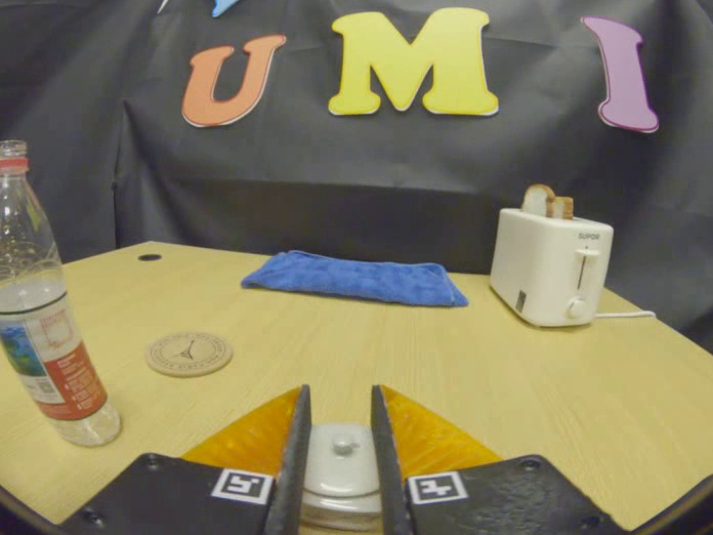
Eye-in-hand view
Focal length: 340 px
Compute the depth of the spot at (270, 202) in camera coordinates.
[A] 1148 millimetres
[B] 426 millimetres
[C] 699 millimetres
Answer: C
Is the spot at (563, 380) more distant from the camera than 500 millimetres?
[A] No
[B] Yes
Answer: A
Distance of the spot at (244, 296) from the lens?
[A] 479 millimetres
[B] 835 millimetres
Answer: A
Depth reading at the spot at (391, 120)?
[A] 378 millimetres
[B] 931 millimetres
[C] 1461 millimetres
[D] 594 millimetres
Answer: D
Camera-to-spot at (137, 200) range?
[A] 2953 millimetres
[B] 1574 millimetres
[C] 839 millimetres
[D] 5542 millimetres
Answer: C
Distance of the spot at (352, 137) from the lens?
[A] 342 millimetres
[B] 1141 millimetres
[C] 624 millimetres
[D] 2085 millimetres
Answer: C
